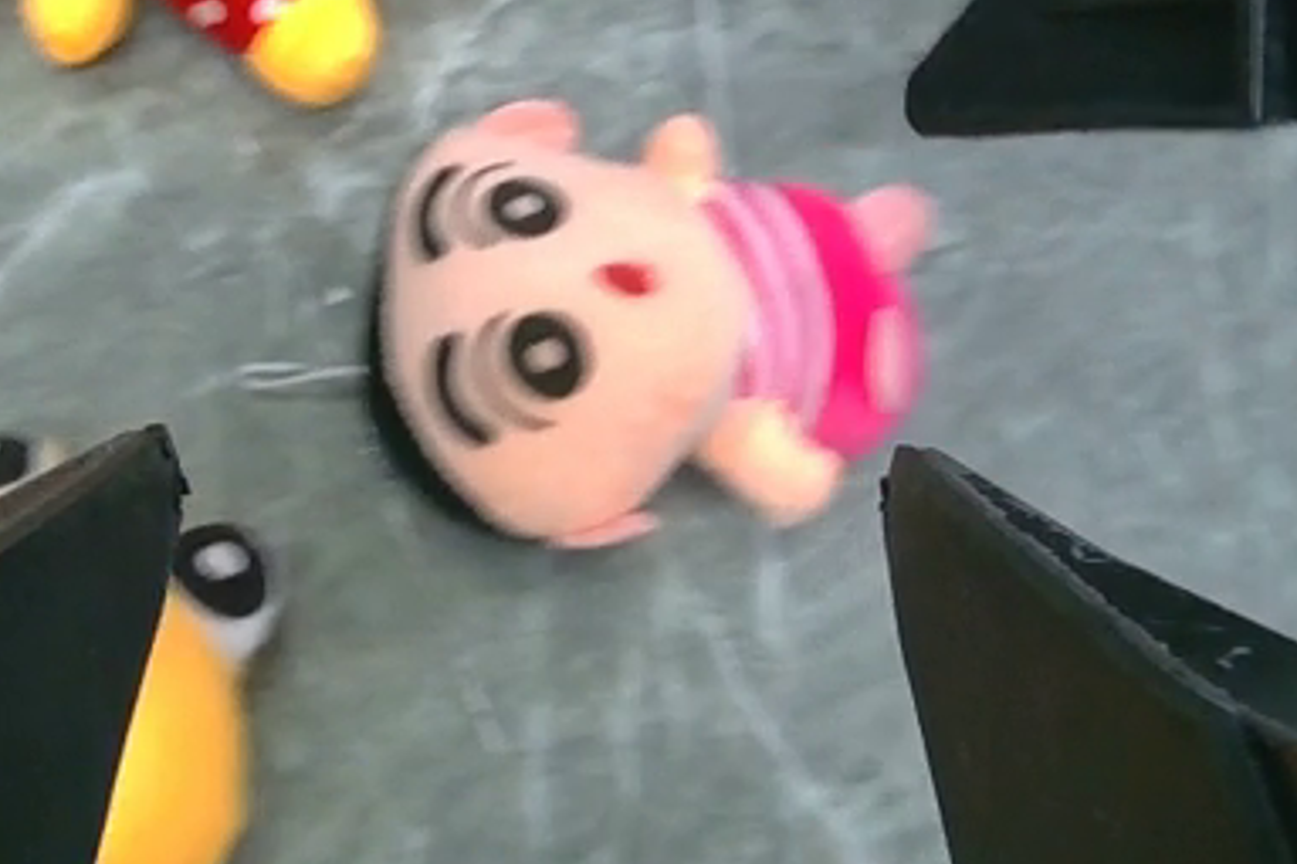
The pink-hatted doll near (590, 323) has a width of 0.166 m.
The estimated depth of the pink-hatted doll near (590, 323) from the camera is 0.330 m.
